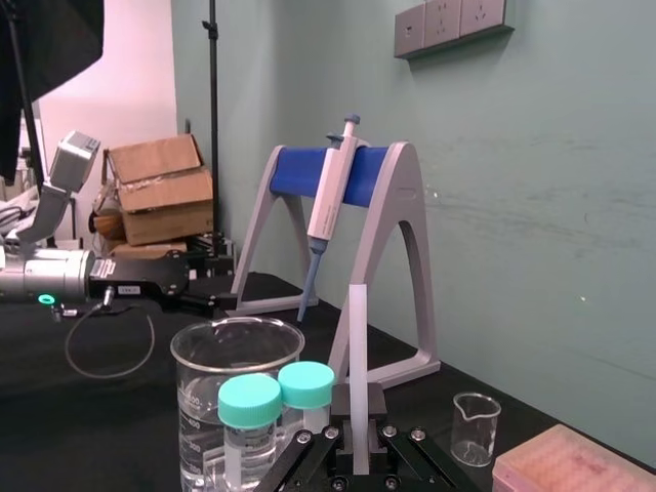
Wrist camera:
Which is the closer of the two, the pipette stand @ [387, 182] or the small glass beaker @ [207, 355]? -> small glass beaker
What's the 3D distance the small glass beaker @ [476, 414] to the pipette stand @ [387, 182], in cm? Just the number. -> 23.0
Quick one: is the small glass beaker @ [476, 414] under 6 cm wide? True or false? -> true
